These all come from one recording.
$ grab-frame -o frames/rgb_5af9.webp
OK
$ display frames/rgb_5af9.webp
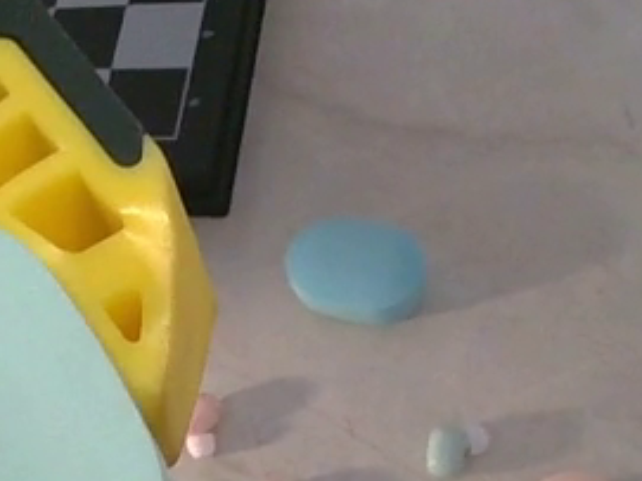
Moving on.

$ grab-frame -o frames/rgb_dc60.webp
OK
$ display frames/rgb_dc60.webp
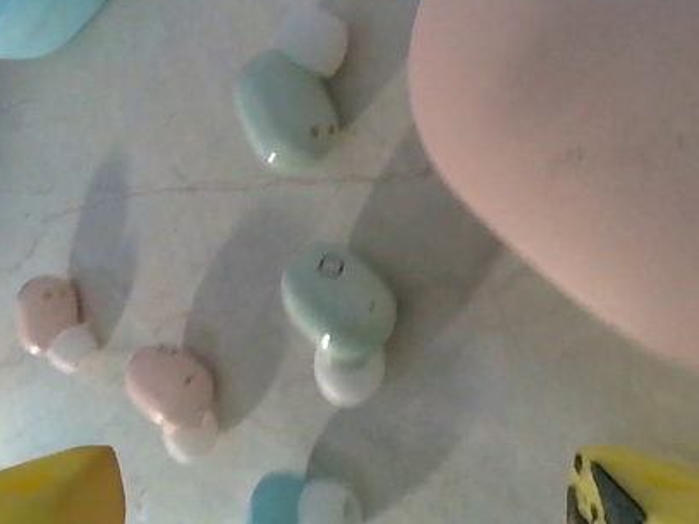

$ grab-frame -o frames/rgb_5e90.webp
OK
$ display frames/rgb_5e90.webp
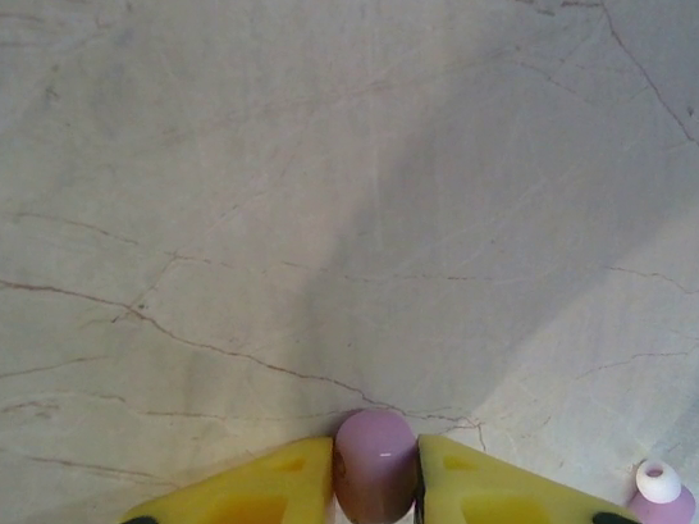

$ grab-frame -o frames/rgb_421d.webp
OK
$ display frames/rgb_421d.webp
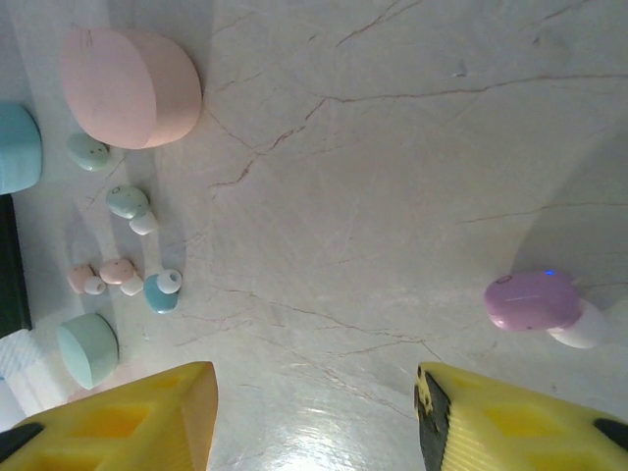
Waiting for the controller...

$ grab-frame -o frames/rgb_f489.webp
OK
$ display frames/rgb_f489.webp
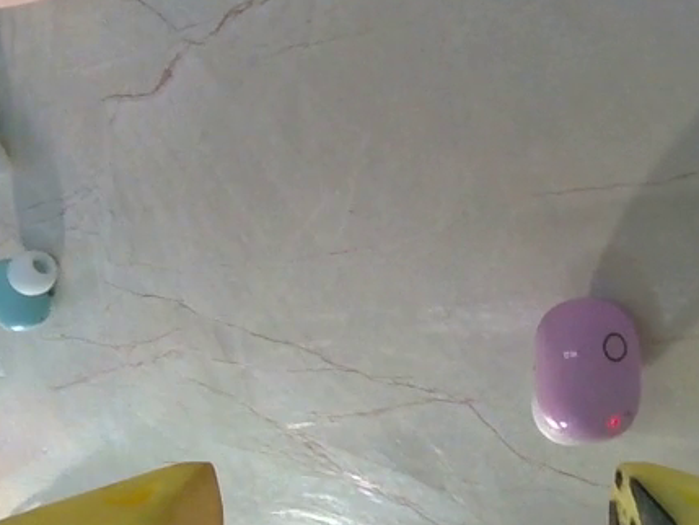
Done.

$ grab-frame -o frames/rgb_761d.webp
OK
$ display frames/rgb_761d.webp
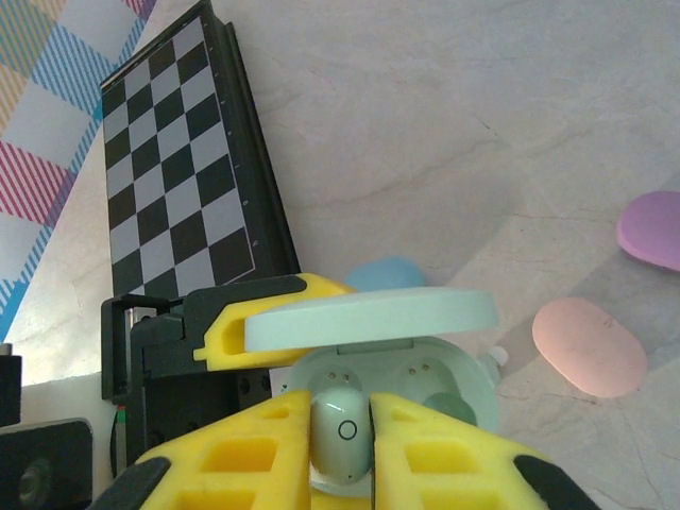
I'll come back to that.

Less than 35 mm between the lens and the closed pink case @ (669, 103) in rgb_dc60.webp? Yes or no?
no

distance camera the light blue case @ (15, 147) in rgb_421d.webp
About 218 mm from the camera.

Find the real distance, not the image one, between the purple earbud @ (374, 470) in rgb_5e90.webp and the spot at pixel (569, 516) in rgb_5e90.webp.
It comes to 31 mm.

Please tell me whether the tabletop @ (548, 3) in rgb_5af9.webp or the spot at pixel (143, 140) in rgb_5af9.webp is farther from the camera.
It would be the tabletop @ (548, 3) in rgb_5af9.webp.

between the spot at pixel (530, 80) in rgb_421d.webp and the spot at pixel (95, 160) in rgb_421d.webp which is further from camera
I think the spot at pixel (95, 160) in rgb_421d.webp.

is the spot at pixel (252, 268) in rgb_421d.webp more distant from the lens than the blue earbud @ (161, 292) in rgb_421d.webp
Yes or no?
no

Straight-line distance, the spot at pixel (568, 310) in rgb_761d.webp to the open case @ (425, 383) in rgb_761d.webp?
roughly 165 mm

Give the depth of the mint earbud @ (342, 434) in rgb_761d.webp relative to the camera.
It's about 85 mm away.

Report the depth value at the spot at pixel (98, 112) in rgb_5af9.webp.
119 mm from the camera.

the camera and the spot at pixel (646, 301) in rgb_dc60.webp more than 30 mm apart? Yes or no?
yes

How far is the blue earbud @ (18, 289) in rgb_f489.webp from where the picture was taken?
It's 184 mm away.

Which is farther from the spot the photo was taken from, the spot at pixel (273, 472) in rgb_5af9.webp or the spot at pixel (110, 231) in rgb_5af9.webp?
Probably the spot at pixel (273, 472) in rgb_5af9.webp.

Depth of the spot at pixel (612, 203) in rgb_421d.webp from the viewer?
It's about 88 mm away.

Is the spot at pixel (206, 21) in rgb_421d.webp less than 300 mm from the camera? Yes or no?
yes

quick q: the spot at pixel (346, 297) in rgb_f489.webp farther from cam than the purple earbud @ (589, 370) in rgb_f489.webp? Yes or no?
yes

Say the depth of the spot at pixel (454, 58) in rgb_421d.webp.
Looks like 95 mm.

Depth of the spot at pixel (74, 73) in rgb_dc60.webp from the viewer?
It's roughly 168 mm from the lens.

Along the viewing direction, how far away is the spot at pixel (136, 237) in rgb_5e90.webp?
66 mm or so.

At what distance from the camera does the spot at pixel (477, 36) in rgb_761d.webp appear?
339 mm, roughly.

